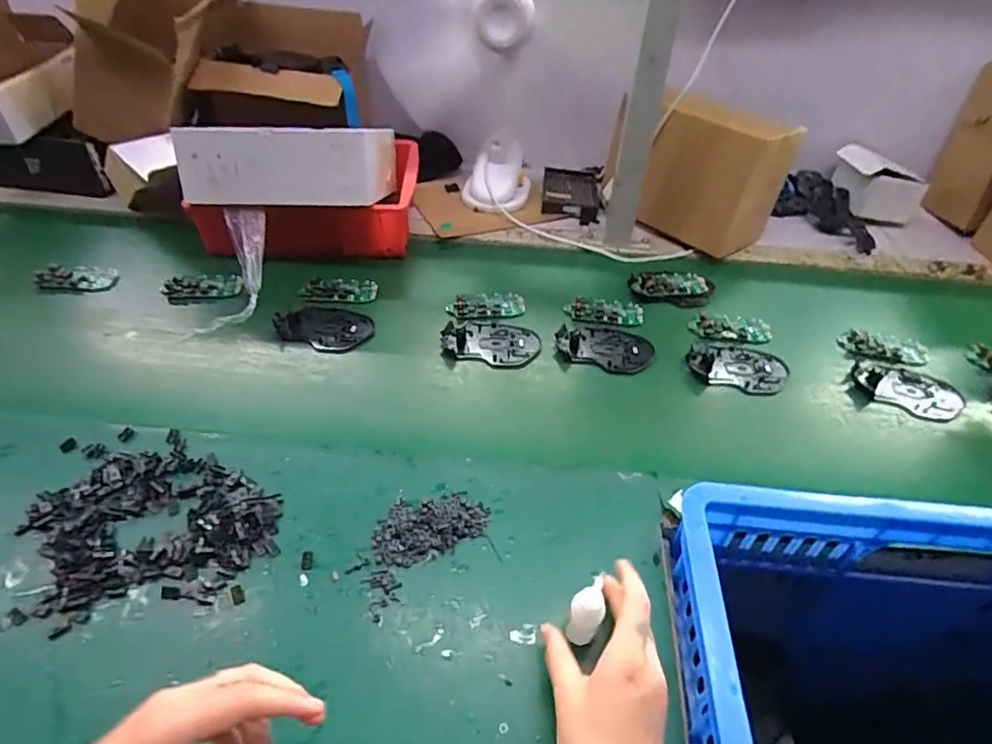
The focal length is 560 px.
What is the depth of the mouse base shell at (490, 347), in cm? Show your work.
Edge pixels: (440, 341), (542, 348)
Real size ≈ 12.2 cm
Size in pixels = sqrt((542 - 440)^2 + (348 - 341)^2) = 102 px
Distance from the camera = focal length * real size / size in pixels = 560 * 12.2 / 102 = 67.0 cm
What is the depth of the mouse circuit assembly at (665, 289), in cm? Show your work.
Edge pixels: (627, 285), (714, 291)
Real size ≈ 11.7 cm
Size in pixels = sqrt((714 - 627)^2 + (291 - 285)^2) = 87 px
Distance from the camera = focal length * real size / size in pixels = 560 * 11.7 / 87 = 75.3 cm
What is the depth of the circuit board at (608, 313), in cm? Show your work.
Edge pixels: (563, 308), (643, 316)
Real size ≈ 10.4 cm
Size in pixels = sqrt((643 - 563)^2 + (316 - 308)^2) = 80 px
Distance from the camera = focal length * real size / size in pixels = 560 * 10.4 / 80 = 72.8 cm
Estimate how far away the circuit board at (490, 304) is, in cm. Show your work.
Edge pixels: (445, 309), (525, 304)
Real size ≈ 10.3 cm
Size in pixels = sqrt((525 - 445)^2 + (309 - 304)^2) = 80 px
Distance from the camera = focal length * real size / size in pixels = 560 * 10.3 / 80 = 72.1 cm
